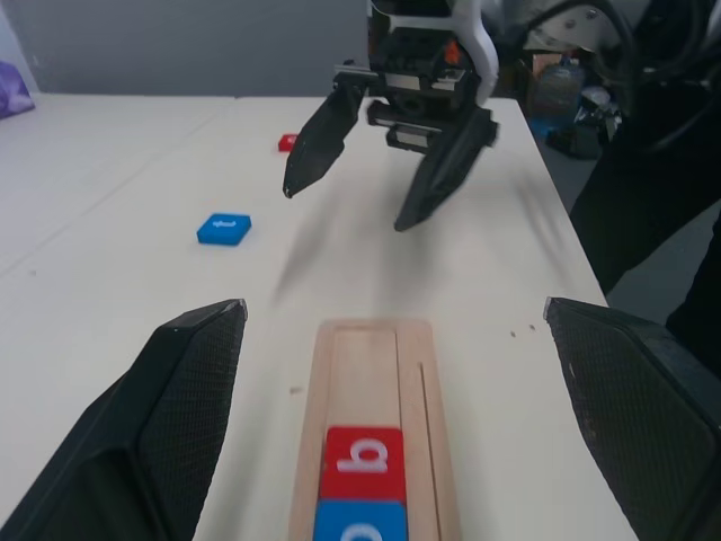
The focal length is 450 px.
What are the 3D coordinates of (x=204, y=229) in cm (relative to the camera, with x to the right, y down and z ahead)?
(-12.4, -3.4, 34.7)

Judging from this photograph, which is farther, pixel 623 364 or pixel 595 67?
pixel 595 67

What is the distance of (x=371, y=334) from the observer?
0.261 m

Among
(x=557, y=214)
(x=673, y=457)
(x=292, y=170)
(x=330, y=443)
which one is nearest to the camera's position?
(x=673, y=457)

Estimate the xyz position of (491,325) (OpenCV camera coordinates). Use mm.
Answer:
(78, 31, 266)

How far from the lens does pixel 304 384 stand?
0.764 feet

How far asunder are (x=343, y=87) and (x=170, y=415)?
0.764 ft

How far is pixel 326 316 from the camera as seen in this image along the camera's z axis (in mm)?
276

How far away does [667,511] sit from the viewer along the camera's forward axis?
6.4 cm

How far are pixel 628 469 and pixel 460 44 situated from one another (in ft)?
0.694

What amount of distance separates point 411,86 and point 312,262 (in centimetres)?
14.1

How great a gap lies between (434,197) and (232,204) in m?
0.238

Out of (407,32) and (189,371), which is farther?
(407,32)

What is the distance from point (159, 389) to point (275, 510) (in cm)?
13.8

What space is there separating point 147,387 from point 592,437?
3.13 inches

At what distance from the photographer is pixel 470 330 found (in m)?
0.262

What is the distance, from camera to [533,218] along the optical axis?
36.5cm

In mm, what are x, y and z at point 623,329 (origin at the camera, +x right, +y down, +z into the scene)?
(45, 10, 76)

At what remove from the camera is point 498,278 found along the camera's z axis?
0.993 ft

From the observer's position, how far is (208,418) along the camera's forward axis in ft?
0.261

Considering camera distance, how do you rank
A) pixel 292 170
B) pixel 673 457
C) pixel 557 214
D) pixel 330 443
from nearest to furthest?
pixel 673 457 < pixel 330 443 < pixel 292 170 < pixel 557 214

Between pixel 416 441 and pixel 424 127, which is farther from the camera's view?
pixel 424 127

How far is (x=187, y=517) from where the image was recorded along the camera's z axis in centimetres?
7.0
